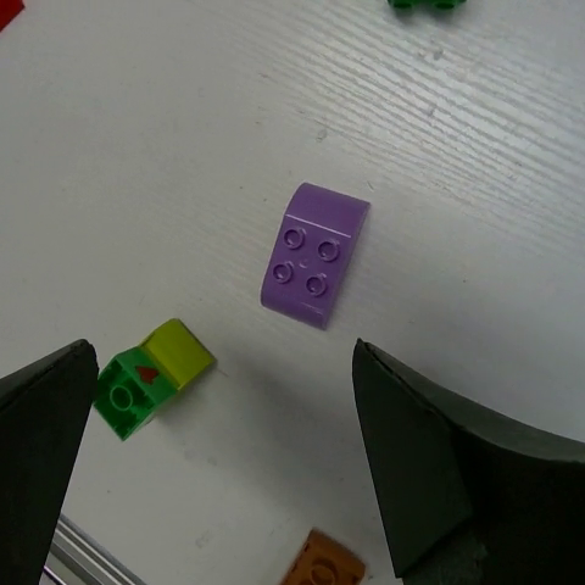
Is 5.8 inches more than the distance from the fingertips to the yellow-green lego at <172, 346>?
Yes
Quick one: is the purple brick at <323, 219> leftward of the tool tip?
No
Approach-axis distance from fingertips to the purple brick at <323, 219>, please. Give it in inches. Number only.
3.0
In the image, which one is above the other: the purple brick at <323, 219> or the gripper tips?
The purple brick at <323, 219>
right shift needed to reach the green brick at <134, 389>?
No
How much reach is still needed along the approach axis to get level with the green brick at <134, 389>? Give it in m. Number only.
0.031
